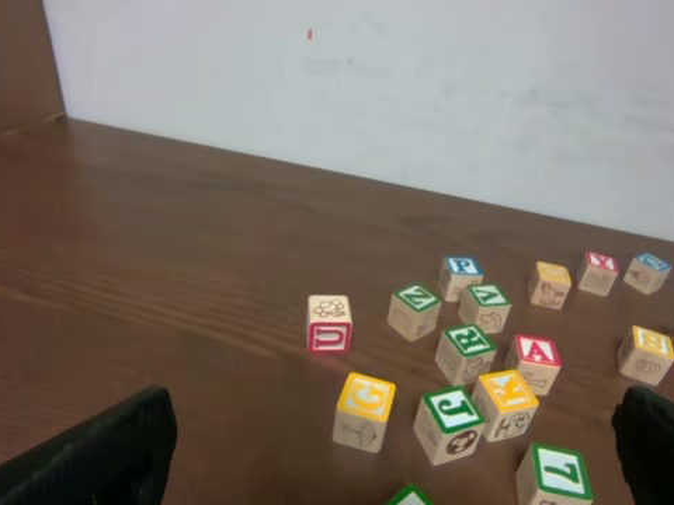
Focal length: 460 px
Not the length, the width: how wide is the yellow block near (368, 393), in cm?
Around 3.0 centimetres
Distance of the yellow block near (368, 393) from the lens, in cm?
Around 27.1 centimetres
